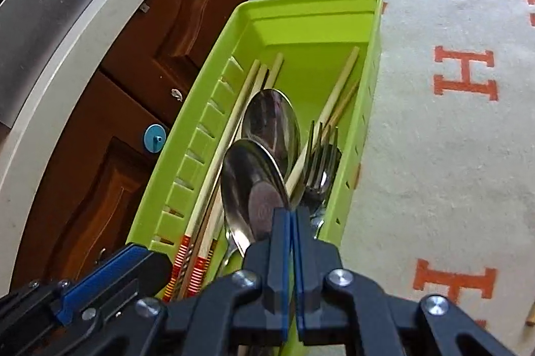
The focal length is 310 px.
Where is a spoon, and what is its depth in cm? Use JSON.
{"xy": [269, 118], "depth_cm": 19.2}
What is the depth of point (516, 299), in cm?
11.2
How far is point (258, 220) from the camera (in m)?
0.136
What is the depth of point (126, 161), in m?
0.339
